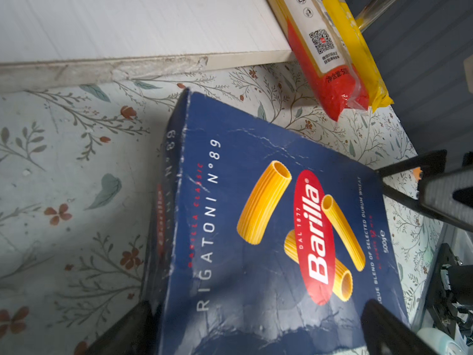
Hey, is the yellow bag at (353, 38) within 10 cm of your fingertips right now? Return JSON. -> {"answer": false}
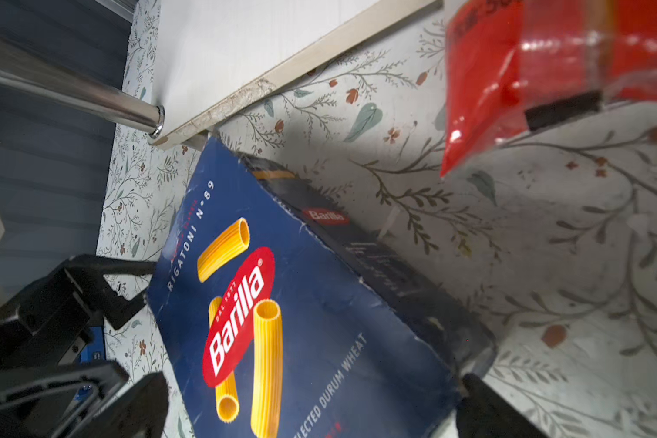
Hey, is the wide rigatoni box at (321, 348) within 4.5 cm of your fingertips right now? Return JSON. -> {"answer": true}
